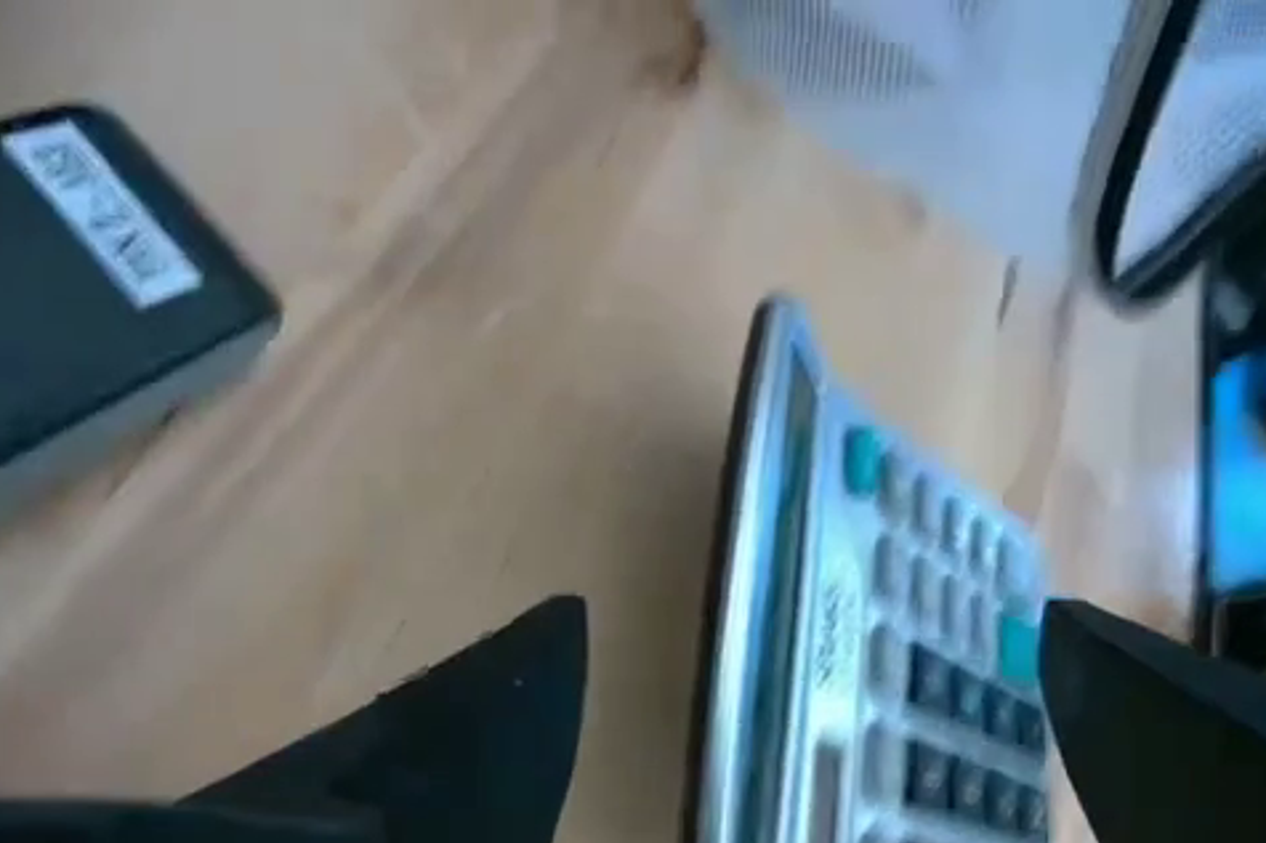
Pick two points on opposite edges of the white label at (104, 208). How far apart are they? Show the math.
Physical size ~ 1.0 cm
Opposite edges: (76, 233), (129, 188)
Size in the image = sqrt((129 - 76)**2 + (233 - 188)**2) = 70 px
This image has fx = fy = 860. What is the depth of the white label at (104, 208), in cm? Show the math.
Depth = focal length * physical size / size in the image = 860 * 1.0 / 70 = 12.3 cm
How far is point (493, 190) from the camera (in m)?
0.19
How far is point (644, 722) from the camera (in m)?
0.18
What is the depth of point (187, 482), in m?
0.14
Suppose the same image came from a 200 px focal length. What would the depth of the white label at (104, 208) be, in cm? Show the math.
Depth = focal length * physical size / size in the image = 200 * 1.0 / 70 = 2.9 cm
